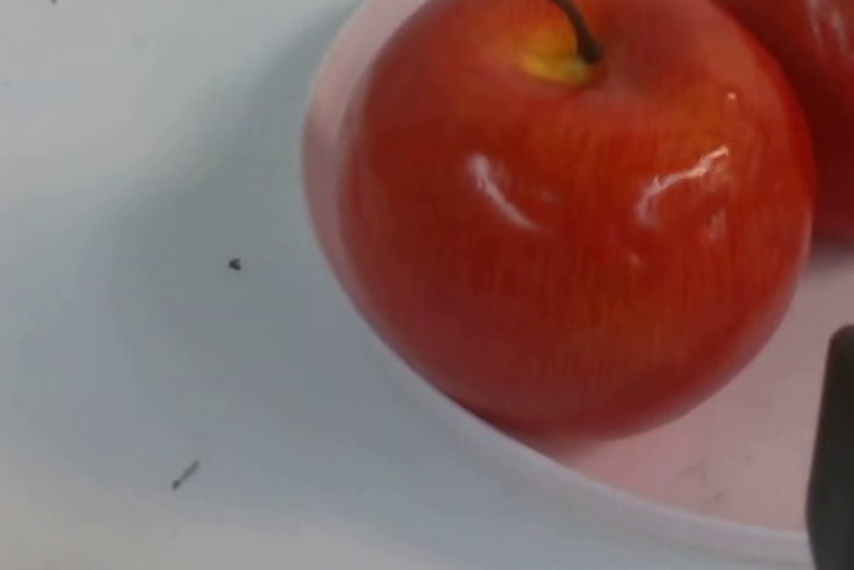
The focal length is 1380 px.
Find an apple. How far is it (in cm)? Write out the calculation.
Location: (580, 177)
Endpoints: (337, 198), (811, 198)
Size in the image = 811 − 337 = 474 px
Actual size ≈ 7.6 cm
Distance from the camera = focal length × actual size / size in the image = 1380 × 7.6 / 474 = 22.1 cm
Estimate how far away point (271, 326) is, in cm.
27.3
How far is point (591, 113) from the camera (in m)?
0.207
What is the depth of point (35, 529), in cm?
24.0
